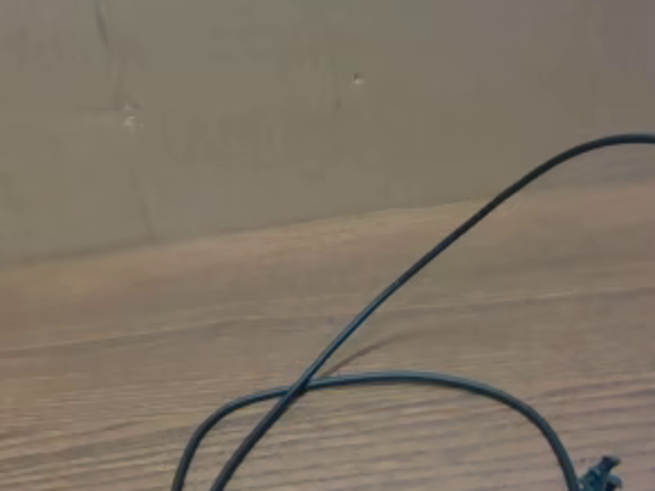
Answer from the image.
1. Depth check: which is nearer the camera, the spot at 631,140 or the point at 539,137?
The spot at 631,140.
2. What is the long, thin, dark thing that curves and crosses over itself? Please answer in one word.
Cable
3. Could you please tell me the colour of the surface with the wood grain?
The surface with the wood grain is brown.
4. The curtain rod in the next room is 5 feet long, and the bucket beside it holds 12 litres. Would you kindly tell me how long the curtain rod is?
The curtain rod is 5 feet long.
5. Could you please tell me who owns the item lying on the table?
Sorry, the photo can't tell me that.
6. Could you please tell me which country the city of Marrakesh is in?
It is in Morocco.
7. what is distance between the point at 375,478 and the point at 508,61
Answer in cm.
35.9 centimetres.
